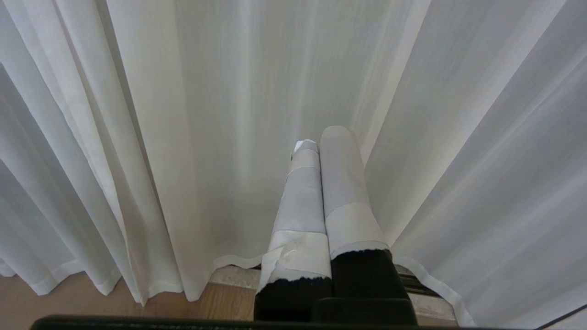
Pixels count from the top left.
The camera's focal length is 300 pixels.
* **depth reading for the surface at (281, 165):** 656 mm.
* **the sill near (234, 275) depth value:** 1064 mm.
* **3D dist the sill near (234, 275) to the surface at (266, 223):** 360 mm.
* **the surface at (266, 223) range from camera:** 828 mm.
